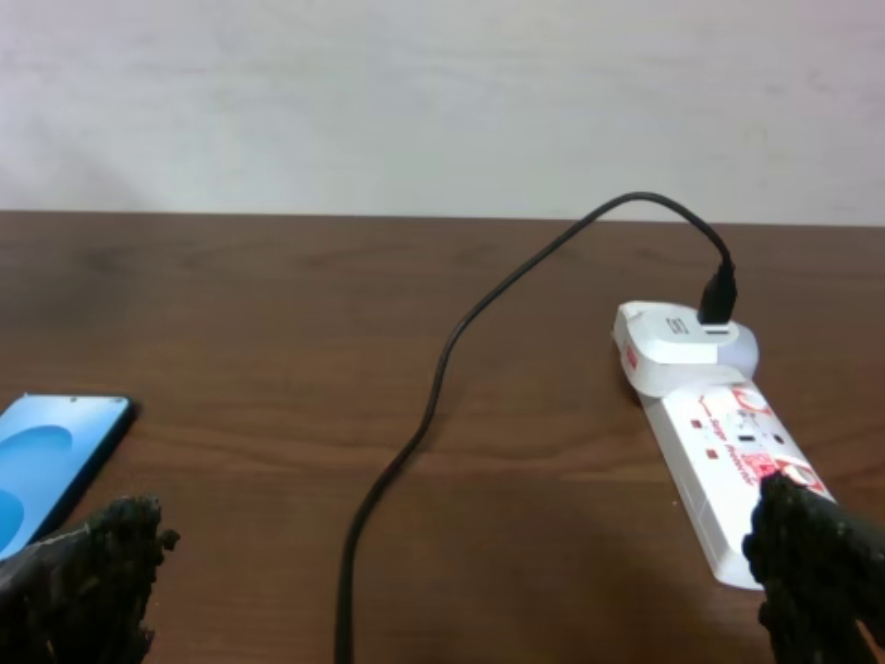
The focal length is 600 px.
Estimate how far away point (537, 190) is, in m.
0.588
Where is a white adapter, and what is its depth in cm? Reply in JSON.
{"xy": [690, 360], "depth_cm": 32.3}
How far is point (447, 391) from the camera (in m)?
0.376
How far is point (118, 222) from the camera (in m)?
0.595
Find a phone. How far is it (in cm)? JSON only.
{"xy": [2, 497], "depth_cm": 29.1}
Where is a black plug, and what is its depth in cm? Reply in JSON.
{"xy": [719, 297], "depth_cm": 33.1}
